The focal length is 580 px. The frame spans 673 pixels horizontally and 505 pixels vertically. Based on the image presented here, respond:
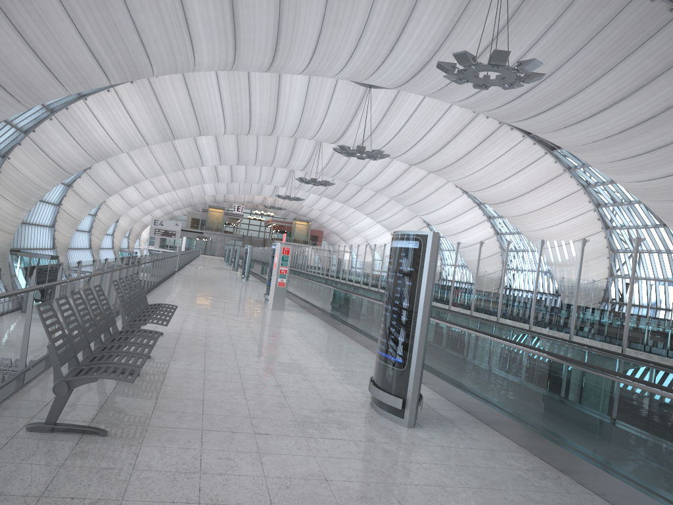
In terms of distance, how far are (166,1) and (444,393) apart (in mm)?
22181

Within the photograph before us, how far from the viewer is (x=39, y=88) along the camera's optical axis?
1048 inches

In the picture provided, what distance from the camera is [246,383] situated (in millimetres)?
6486

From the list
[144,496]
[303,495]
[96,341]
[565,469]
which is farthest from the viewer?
[96,341]

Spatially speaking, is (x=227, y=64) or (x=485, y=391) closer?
(x=485, y=391)

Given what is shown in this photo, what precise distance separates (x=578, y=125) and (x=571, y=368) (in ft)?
100

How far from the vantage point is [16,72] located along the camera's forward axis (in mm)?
24802

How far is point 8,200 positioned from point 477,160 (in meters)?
35.6

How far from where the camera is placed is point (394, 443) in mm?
4978

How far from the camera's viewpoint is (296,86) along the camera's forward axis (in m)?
41.3

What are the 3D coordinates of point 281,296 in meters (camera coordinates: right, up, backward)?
(-1.52, -1.21, -16.12)

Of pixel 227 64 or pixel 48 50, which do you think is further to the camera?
pixel 227 64

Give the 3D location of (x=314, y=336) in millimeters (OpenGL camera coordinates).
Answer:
(-429, -1645, -11350)

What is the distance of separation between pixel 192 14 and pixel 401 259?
73.9 feet

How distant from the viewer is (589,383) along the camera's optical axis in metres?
4.76

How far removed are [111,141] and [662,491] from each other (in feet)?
146

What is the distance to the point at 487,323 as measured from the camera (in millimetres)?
9168

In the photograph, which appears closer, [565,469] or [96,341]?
[565,469]

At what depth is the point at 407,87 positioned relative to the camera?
33.5 metres

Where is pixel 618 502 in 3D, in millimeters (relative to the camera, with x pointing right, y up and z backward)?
(2000, -1772, -4129)

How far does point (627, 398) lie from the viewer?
14.2 feet

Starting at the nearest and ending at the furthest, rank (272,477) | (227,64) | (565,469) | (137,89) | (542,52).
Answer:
(272,477) < (565,469) < (542,52) < (227,64) < (137,89)

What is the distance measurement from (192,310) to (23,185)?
3502 cm
